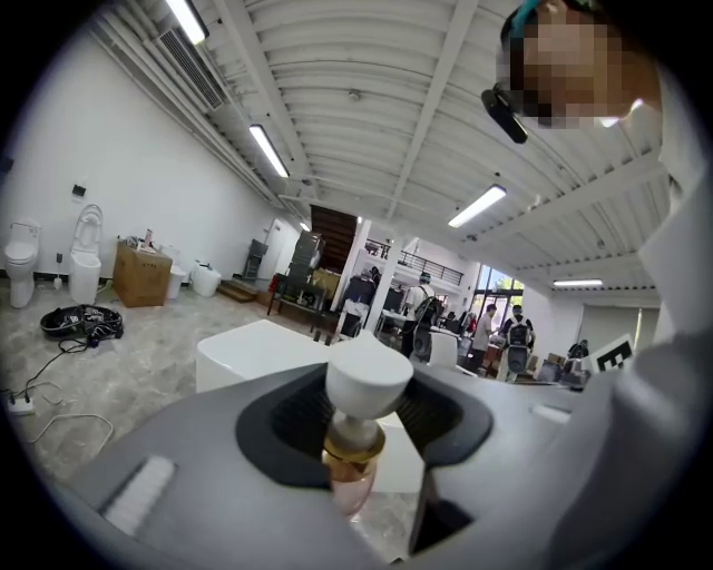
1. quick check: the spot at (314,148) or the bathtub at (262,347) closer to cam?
bathtub at (262,347)
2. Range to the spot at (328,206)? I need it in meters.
3.52
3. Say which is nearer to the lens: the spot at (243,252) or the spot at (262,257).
spot at (243,252)
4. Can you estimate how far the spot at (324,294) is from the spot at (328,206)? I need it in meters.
1.97
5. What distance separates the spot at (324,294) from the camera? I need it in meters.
3.14
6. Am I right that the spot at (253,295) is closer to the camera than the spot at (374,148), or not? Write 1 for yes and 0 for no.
0
